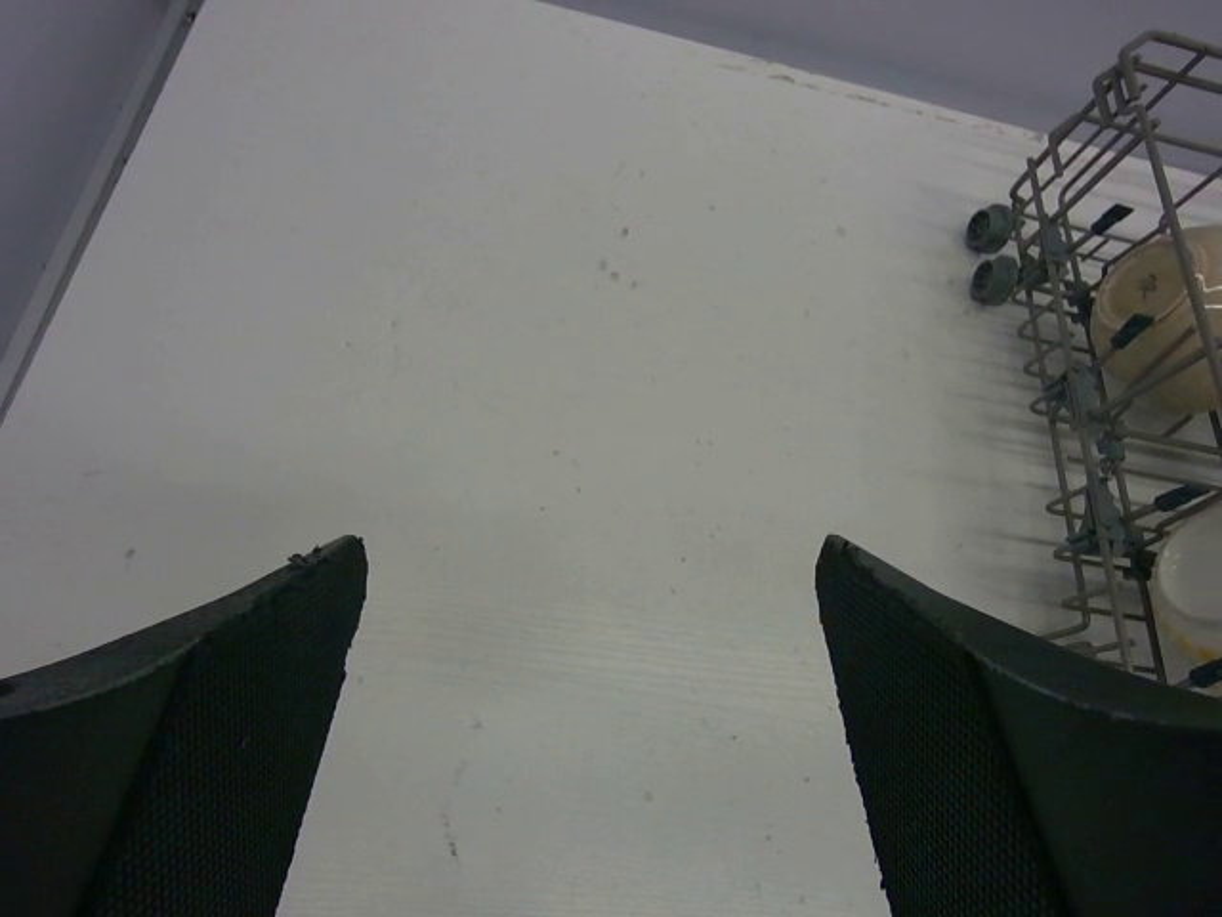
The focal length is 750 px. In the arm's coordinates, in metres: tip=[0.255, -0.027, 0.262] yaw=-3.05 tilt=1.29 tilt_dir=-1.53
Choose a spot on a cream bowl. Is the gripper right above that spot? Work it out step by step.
Cream bowl: pixel (1163, 316)
Spot straight below the gripper: (507, 724)
Gap right in the image ~ 0.348 m
Gap up in the image ~ 0.211 m
Image right, in the arm's axes = (cos(yaw), sin(yaw)) = (cos(-3.05), sin(-3.05)) = (-0.996, -0.091)
Image up, in the arm's axes = (-sin(yaw), cos(yaw)) = (0.091, -0.996)
Move = gap right * image right + gap up * image up = 0.348 * (-0.996, -0.091) + 0.211 * (0.091, -0.996) = (-0.327, -0.242) m
Goal = tip + move = (0.255, -0.027) + (-0.327, -0.242) = (-0.072, -0.269) m
Distance to move = sqrt((-0.327)**2 + (-0.242)**2) = 0.407 m
Lined up (within 0.02 m)? 0.407 >= 0.02, so no
